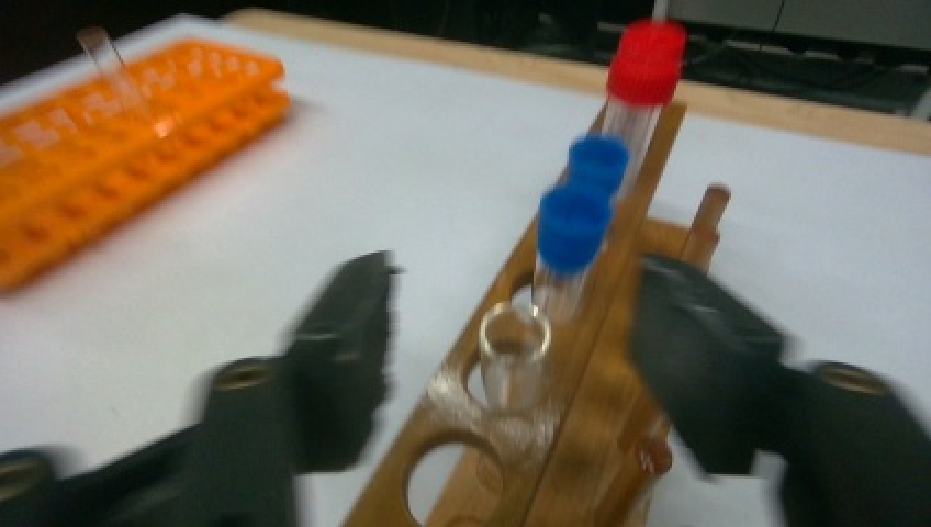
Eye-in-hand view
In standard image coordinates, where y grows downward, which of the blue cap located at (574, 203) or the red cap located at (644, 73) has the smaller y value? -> The red cap
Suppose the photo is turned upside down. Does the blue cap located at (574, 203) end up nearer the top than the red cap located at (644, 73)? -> Yes
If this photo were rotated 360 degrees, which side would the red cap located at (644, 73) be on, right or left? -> Right
